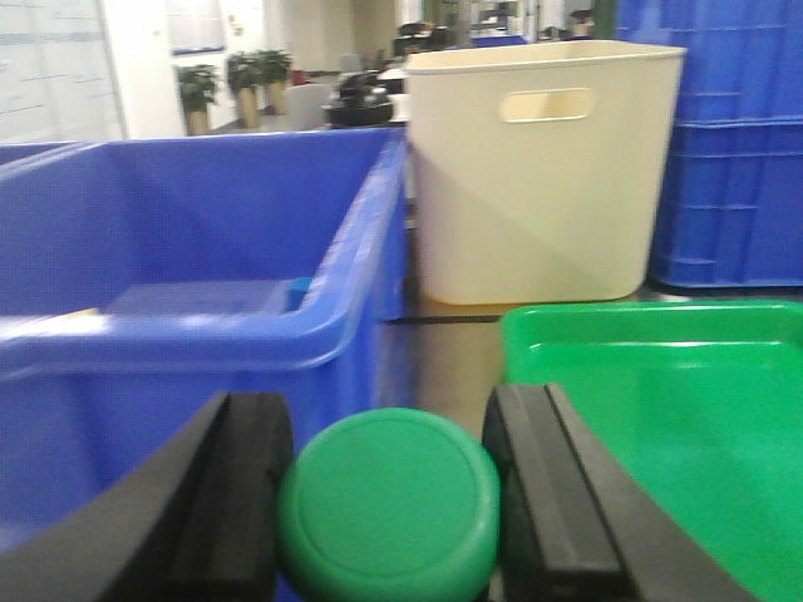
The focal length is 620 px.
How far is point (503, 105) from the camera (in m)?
0.532
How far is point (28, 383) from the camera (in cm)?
23.7
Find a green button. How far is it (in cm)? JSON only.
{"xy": [389, 498], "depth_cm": 9.4}
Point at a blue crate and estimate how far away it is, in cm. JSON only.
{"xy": [729, 225], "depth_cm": 59.1}
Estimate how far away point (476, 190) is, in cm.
56.3
